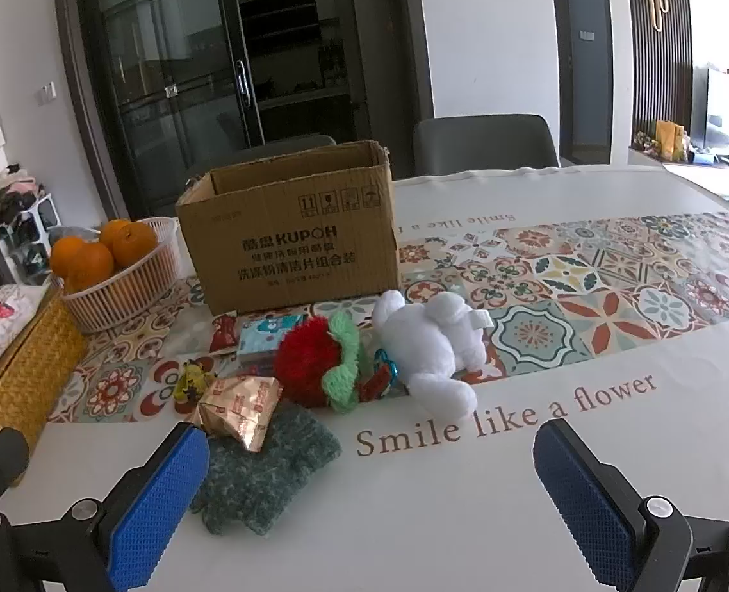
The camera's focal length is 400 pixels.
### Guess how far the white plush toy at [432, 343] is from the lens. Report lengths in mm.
The white plush toy at [432, 343] sits about 306 millimeters away.

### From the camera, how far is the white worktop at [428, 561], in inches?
The depth is 8.1 inches.

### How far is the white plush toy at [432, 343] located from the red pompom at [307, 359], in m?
Somewhere around 0.098 meters.

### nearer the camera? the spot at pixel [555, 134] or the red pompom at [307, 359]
It's the red pompom at [307, 359].

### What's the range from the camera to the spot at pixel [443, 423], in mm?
Looks like 296 millimeters.

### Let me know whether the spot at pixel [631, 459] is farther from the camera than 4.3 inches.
Yes

